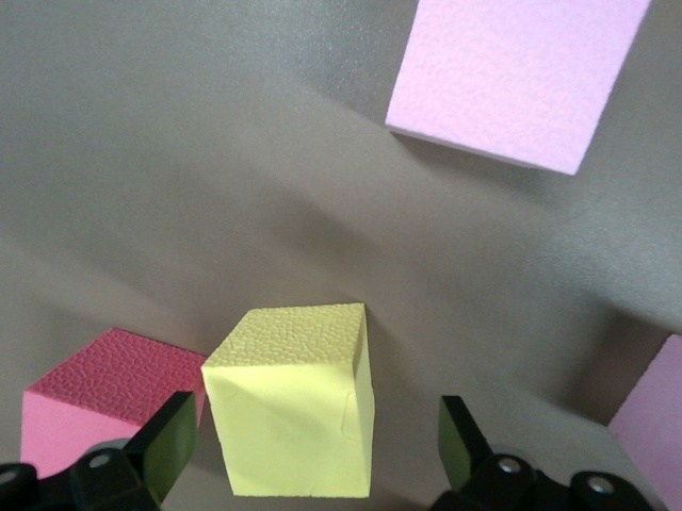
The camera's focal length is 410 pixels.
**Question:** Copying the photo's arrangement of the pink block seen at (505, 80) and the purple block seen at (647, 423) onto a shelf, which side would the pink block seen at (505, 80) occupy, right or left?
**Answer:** left

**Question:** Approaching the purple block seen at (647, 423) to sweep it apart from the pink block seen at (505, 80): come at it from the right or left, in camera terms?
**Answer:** left

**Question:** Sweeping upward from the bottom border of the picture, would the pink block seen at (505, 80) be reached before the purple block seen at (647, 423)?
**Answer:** no

